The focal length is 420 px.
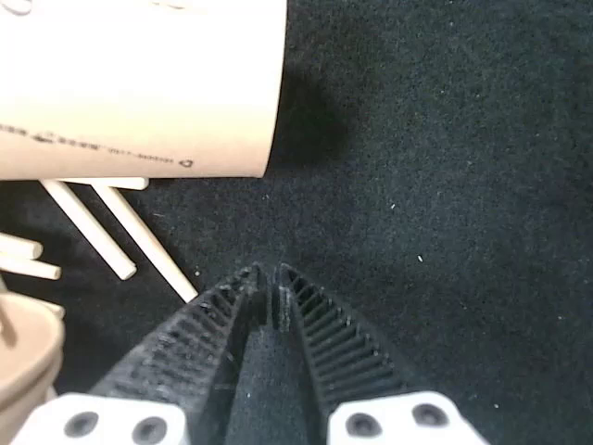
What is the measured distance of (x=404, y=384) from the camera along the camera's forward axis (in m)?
0.09

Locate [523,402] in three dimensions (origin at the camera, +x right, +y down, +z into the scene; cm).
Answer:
(7.2, 6.0, 13.9)

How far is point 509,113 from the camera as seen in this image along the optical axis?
144 mm

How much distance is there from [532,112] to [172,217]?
0.13m

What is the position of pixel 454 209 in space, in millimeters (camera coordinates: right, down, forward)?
(50, -4, 142)

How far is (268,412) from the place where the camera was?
0.447ft

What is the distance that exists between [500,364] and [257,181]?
0.334 ft

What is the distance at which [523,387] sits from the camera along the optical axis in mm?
140

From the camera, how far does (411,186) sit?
142mm

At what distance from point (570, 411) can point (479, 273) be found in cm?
5.5

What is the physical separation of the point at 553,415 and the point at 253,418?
0.328 feet

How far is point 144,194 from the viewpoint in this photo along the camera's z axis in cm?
13.9

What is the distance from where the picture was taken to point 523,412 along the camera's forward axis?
139 mm

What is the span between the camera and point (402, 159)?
143mm
